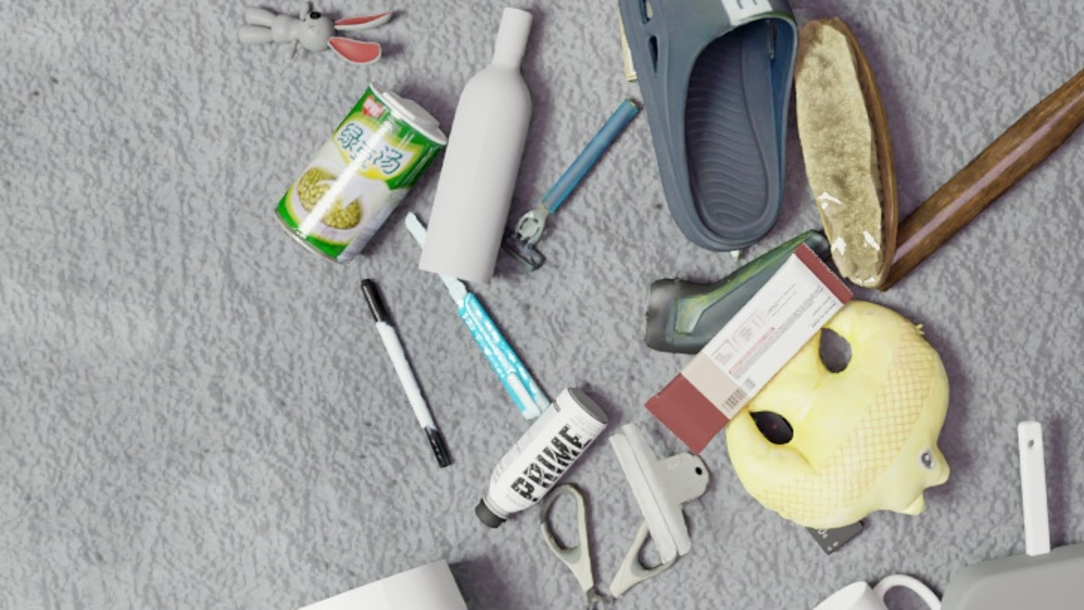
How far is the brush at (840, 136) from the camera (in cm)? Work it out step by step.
Edges: (820, 19), (874, 287)
Real span across the line of sight: about 19.1 cm
Span in pixels = sqrt((874 - 820)^2 + (287 - 19)^2) = 273 px
Focal length: about 1370 px
Depth = focal length * real span / span in pixels = 1370 * 19.1 / 273 = 95.8 cm
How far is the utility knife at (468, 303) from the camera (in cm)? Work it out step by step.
Edges: (406, 214), (541, 415)
Real span across the line of sight: about 17.8 cm
Span in pixels = sqrt((541 - 406)^2 + (415 - 214)^2) = 242 px
Depth = focal length * real span / span in pixels = 1370 * 17.8 / 242 = 100.8 cm
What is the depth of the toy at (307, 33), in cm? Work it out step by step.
Edges: (237, 31), (381, 46)
Real span across the line of sight: about 10.5 cm
Span in pixels = sqrt((381 - 237)^2 + (46 - 31)^2) = 145 px
Depth = focal length * real span / span in pixels = 1370 * 10.5 / 145 = 99.2 cm
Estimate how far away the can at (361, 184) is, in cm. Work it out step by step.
Edges: (416, 103), (303, 246)
Real span across the line of sight: about 13.1 cm
Span in pixels = sqrt((416 - 303)^2 + (246 - 103)^2) = 182 px
Depth = focal length * real span / span in pixels = 1370 * 13.1 / 182 = 98.6 cm
